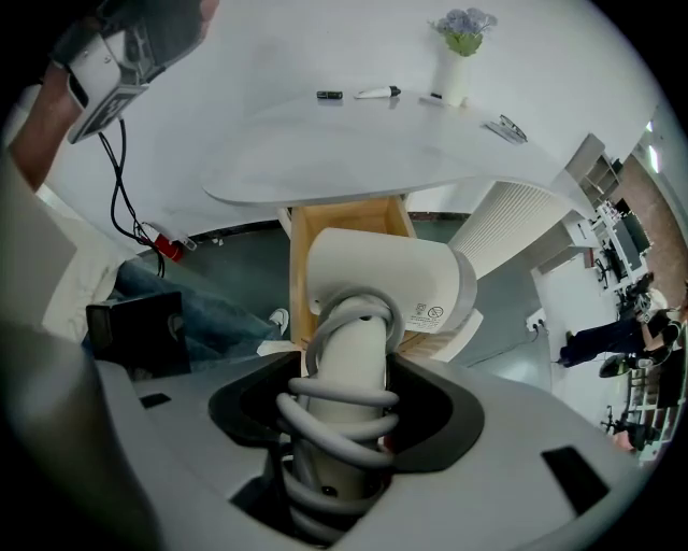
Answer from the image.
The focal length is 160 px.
Q: depth from camera for the open drawer at [298, 231]
Round it. Spell it out.
A: Eleven inches.
Q: depth from camera for the spot at pixel [292, 242]
Round it. Spell it out.
A: Eleven inches.
Q: depth from camera for the spot at pixel [401, 292]
Round it. Spell it out.
A: Four inches.
